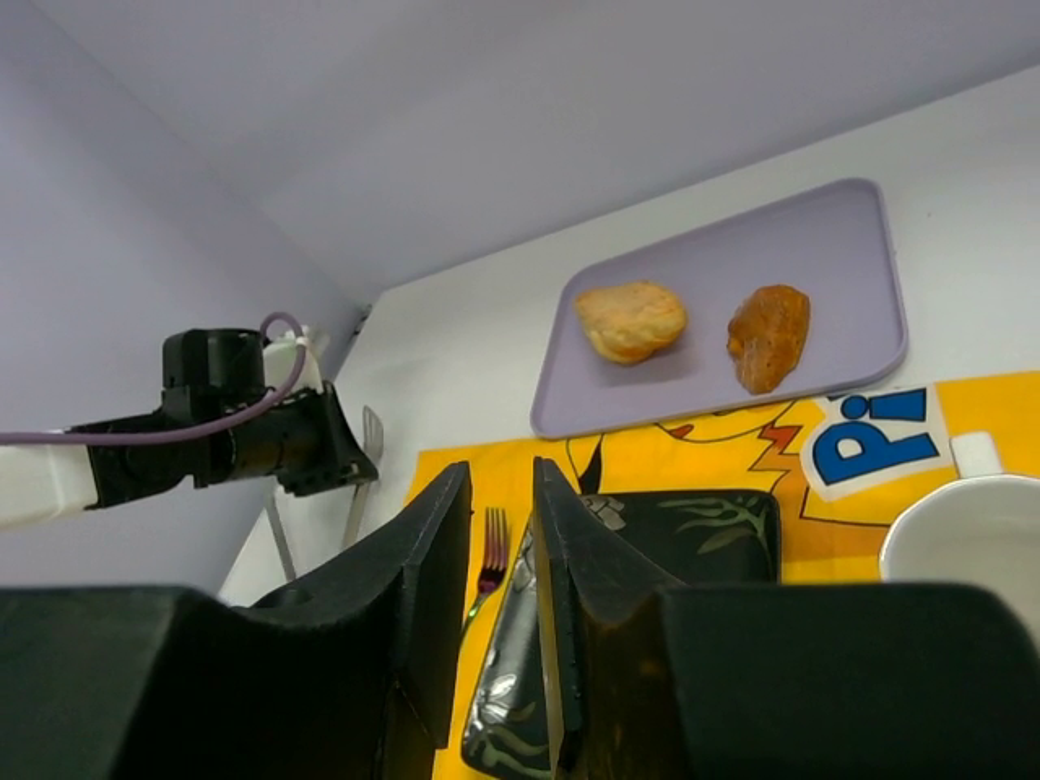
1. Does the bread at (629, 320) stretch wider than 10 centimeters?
no
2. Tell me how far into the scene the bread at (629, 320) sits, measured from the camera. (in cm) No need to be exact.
Its depth is about 52 centimeters.
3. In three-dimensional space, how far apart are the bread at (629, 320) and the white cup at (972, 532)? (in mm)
It's about 301 millimeters.
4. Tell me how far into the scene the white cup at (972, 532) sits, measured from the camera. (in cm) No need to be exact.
Looks like 26 centimeters.
